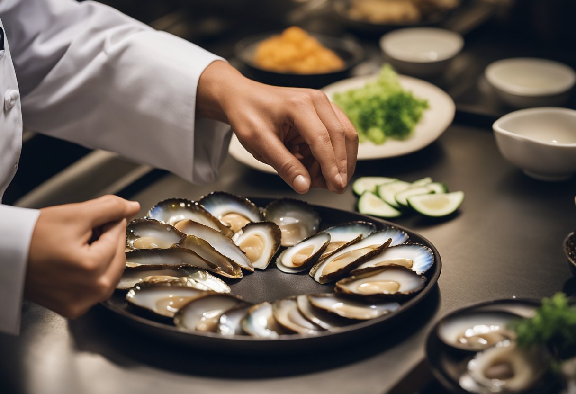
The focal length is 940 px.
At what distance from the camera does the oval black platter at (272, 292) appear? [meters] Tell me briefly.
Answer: 0.96 meters or so.
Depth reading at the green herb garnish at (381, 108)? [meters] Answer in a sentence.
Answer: Its depth is about 1.24 meters.
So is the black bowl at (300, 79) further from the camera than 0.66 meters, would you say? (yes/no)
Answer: yes
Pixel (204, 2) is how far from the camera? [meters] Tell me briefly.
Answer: Maybe 1.61 meters.
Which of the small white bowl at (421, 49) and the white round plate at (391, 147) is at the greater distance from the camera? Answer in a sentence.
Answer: That's the small white bowl.
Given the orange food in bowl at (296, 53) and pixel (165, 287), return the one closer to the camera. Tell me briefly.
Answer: pixel (165, 287)
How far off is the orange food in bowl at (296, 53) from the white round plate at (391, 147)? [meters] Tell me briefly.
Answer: About 0.30 meters.
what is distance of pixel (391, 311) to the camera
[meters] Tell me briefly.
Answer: 0.91 meters.
